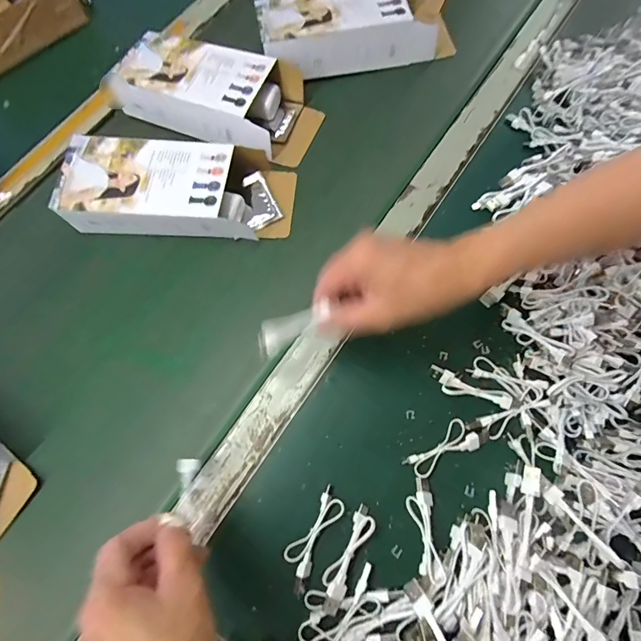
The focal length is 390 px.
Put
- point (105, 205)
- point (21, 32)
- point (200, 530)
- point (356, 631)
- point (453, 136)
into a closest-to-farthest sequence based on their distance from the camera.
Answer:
1. point (356, 631)
2. point (200, 530)
3. point (105, 205)
4. point (453, 136)
5. point (21, 32)

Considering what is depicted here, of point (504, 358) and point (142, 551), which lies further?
point (504, 358)

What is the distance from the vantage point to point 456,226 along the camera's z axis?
0.42 m

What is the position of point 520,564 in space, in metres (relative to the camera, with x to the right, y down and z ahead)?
(0.147, 0.180, 0.286)

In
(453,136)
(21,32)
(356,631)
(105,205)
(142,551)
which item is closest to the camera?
(142,551)

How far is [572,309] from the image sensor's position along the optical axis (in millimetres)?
352

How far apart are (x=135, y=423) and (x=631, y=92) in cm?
64.5

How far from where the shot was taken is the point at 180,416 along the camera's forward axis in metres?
0.49

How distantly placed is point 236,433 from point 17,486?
0.680ft

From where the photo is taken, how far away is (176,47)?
0.49 meters

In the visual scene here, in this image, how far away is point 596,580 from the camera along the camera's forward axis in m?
0.29

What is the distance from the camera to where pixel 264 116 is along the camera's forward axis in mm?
490

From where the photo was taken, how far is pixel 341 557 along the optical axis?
12.62 inches

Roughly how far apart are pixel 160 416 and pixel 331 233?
1.135ft

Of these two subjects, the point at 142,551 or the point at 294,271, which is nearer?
the point at 142,551

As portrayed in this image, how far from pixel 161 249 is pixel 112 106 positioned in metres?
0.21

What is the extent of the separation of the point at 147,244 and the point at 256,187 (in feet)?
0.51

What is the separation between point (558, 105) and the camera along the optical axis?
445mm

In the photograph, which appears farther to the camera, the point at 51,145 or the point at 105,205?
the point at 51,145

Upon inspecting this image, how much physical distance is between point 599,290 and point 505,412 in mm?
136

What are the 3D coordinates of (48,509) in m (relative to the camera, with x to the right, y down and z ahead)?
(-0.261, 0.181, 0.372)

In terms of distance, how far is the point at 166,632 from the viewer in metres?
0.21

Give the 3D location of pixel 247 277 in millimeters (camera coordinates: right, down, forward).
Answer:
(-103, -60, 548)
